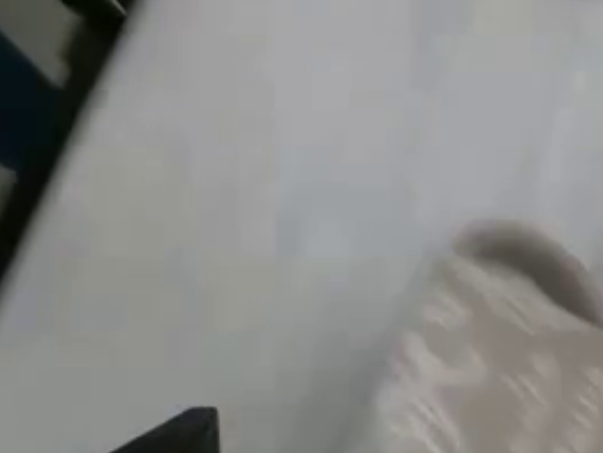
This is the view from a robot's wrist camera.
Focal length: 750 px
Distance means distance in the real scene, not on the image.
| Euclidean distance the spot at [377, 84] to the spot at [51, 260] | 14.4cm |
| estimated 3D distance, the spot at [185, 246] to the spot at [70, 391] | 6.9cm |
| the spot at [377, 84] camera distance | 29.7cm |
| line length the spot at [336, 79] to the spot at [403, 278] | 8.6cm |
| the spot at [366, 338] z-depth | 26.3cm |
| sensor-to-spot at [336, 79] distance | 30.1cm |
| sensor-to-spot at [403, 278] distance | 26.8cm |
